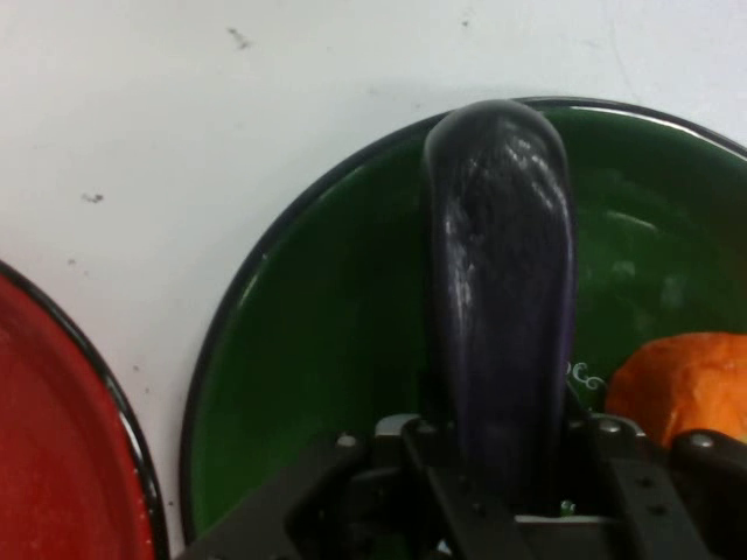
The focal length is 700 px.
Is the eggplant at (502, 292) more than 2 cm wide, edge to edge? yes
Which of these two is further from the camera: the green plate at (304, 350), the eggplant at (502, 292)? green plate
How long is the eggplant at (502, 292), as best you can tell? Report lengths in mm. 89
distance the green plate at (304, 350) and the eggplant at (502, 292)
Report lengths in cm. 10.1
